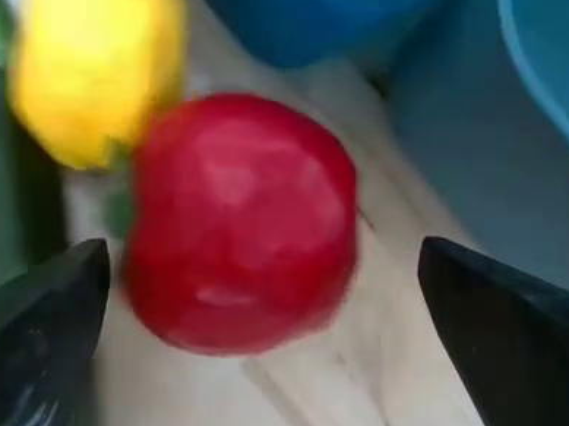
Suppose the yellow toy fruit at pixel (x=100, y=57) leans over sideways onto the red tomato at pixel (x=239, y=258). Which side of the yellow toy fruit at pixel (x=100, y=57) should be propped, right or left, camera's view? right
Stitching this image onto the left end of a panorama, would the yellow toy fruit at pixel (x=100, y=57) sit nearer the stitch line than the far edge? no
